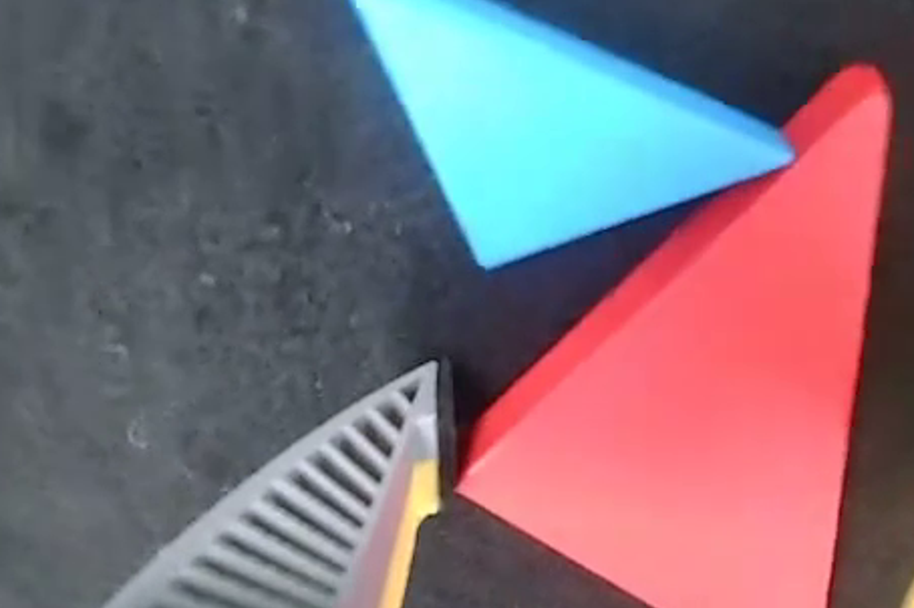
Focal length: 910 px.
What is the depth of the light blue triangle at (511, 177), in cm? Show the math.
Real span: about 2.4 cm
Edge pixels: (475, 258), (576, 36)
Apparent span = sqrt((576 - 475)^2 + (258 - 36)^2) = 244 px
Distance = focal length * real span / apparent span = 910 * 2.4 / 244 = 9.0 cm
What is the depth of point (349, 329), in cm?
10.6
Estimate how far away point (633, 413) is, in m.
0.10
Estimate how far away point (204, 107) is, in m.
0.09
